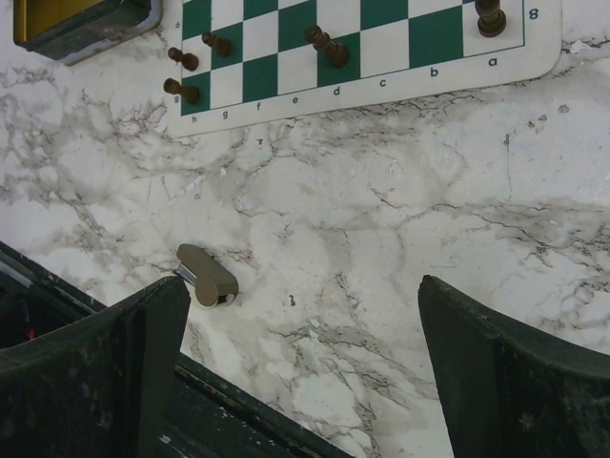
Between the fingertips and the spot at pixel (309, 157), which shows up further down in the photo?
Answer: The fingertips
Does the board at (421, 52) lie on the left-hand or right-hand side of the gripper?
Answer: Right
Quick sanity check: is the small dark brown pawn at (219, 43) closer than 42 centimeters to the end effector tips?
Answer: Yep
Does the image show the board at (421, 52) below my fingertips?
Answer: Nope
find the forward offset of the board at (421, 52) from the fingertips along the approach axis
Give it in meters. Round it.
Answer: 0.20 meters
